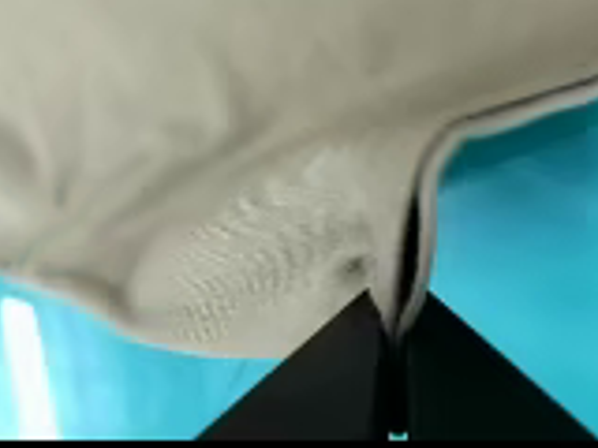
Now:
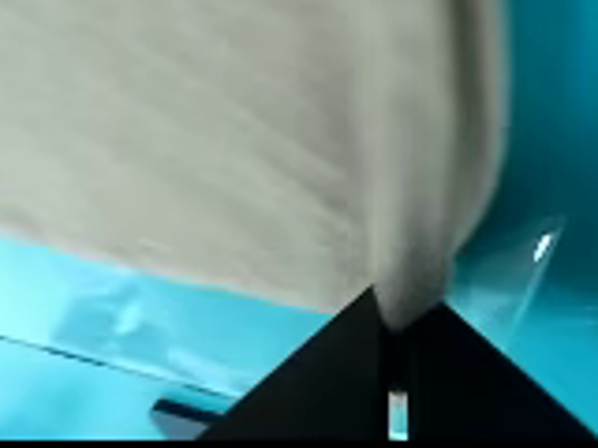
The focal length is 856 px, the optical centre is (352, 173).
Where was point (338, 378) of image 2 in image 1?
on the gripper
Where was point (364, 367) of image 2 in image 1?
on the gripper
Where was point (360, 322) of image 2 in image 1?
on the gripper
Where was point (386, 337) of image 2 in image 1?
on the gripper
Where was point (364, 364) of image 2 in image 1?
on the gripper
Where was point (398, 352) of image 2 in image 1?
on the gripper
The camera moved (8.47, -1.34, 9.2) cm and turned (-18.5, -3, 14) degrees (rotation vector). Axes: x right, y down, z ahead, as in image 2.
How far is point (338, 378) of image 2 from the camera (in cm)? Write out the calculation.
Match in image 1: it moves with the camera, so can't triangulate
Depth ≈ 12.2 cm
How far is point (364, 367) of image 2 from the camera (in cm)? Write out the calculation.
Match in image 1: it moves with the camera, so can't triangulate
Depth ≈ 12.6 cm
